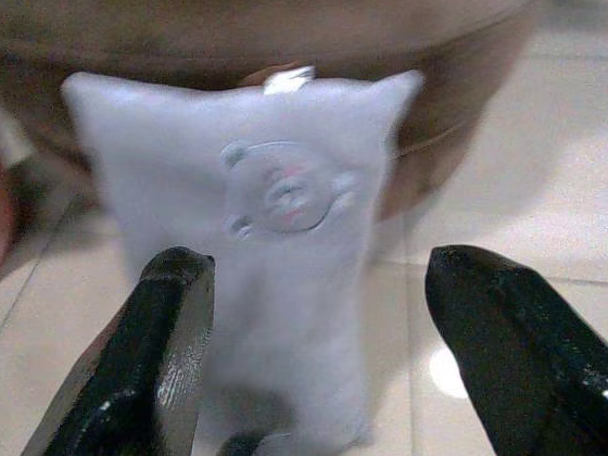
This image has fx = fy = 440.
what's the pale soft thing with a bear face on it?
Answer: a small pillow or cushion
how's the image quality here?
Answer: it's grainy and a bit blurry, with a bright light reflection on the floor.
Which is more close to camera, the spot at 330,418 or the grey pillow at 269,265?
Answer: grey pillow at 269,265
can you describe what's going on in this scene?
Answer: a pale grey cushion-like item with a bear face is between two black gripper fingers, above a light tiled floor. behind it is a big brown rounded object, and a bit of something reddish shows at the left edge.
